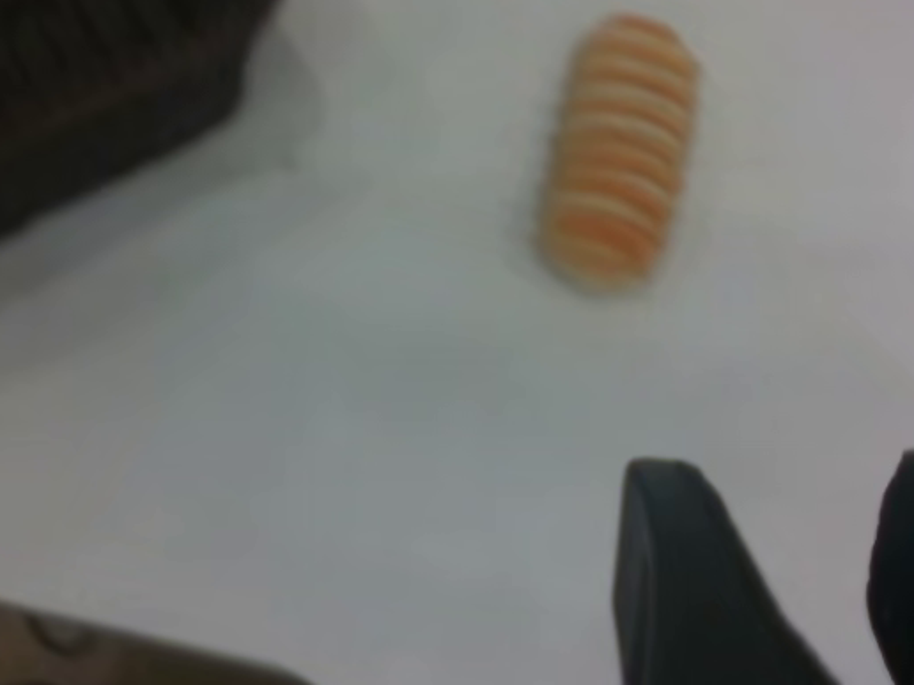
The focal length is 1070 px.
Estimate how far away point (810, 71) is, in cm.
54.7
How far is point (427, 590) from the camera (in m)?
0.442
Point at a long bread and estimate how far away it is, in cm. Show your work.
Position in the image: (617, 151)
Opposite edges: (550, 140), (686, 165)
Size in pixels = sqrt((686 - 550)^2 + (165 - 140)^2) = 138 px
Physical size: about 6.2 cm
Distance from the camera = focal length * physical size / size in pixels = 1070 * 6.2 / 138 = 48.1 cm
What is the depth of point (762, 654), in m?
0.086
